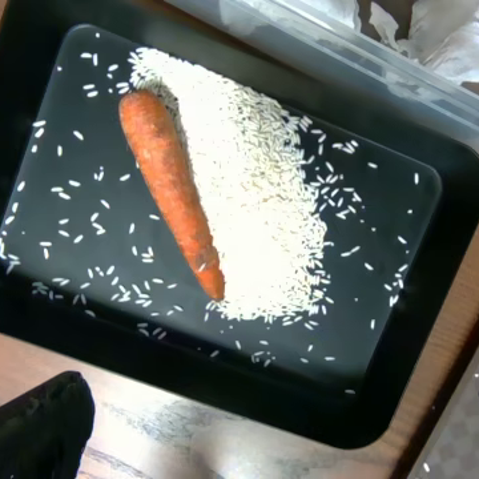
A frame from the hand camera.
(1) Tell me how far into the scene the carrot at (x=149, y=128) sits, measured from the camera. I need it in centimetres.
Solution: approximately 23.6cm
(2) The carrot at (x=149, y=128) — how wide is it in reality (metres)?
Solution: approximately 0.024m
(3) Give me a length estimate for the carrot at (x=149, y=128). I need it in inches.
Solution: approximately 5.1in
